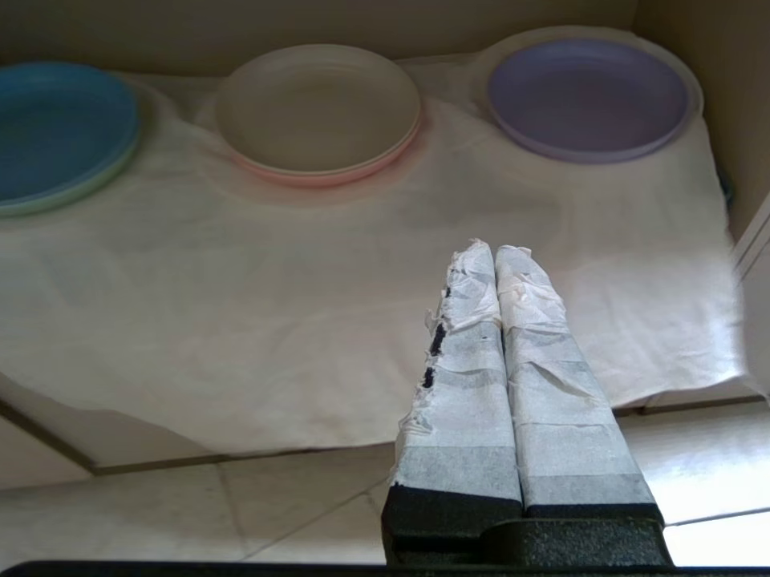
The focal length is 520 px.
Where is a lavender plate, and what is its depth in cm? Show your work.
Position in the image: (586, 97)
Endpoints: (489, 101), (689, 101)
Apparent size = 689 − 489 = 200 px
True size ≈ 20.0 cm
Distance = focal length × true size ÷ apparent size = 520 × 20.0 ÷ 200 = 52.0 cm
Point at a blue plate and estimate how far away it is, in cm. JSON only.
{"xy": [37, 121], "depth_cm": 51.9}
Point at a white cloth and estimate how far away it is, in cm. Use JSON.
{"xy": [201, 303], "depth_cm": 44.2}
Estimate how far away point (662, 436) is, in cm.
82.3
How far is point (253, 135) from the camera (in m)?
0.50
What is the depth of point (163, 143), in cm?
51.1
